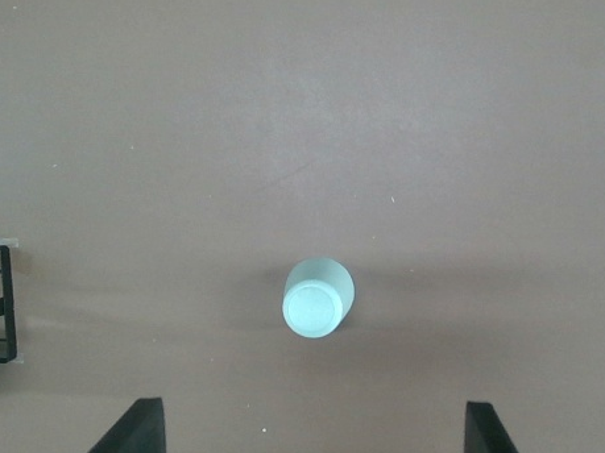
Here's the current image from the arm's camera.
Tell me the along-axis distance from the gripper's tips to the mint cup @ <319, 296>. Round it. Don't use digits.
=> Thirty-one centimetres
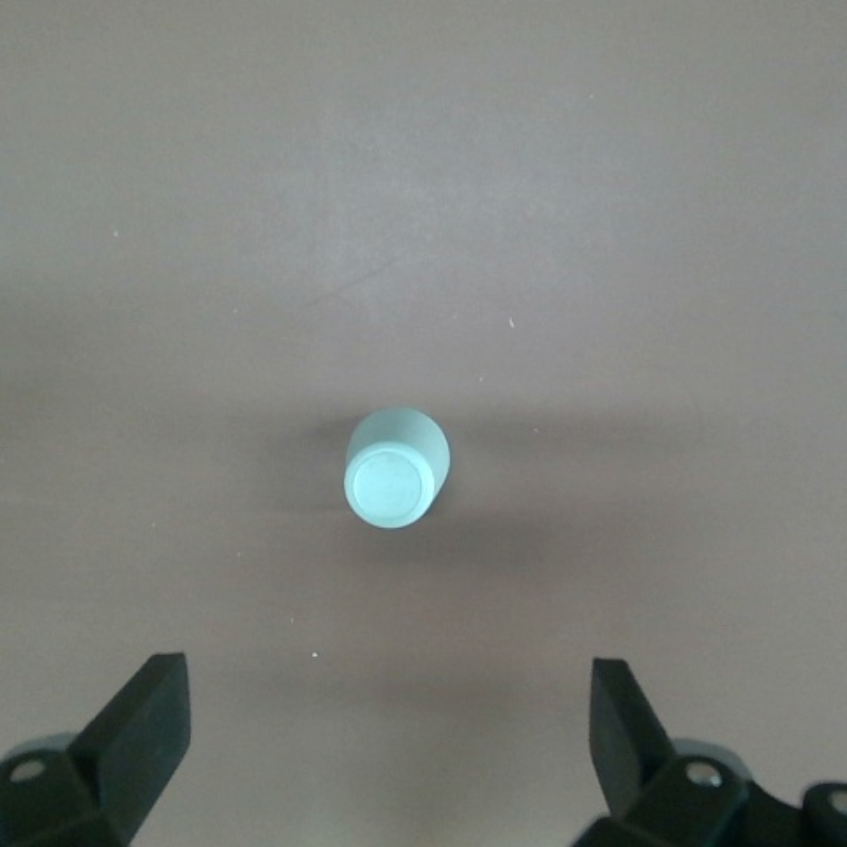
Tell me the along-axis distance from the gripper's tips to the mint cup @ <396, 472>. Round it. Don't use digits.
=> Twenty-six centimetres
